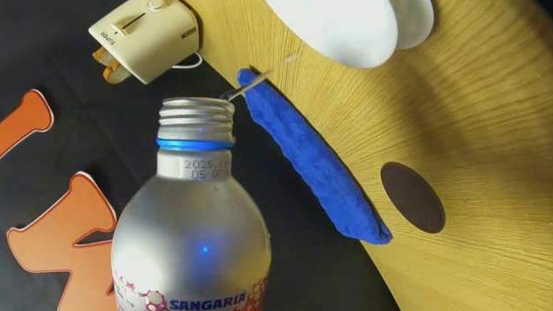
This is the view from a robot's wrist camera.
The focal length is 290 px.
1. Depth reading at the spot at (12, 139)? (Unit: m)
Approx. 0.447 meters.
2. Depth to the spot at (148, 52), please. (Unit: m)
Approx. 0.404 meters.
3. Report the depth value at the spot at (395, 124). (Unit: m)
Approx. 0.236 meters.
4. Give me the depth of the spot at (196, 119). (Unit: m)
Approx. 0.090 meters.
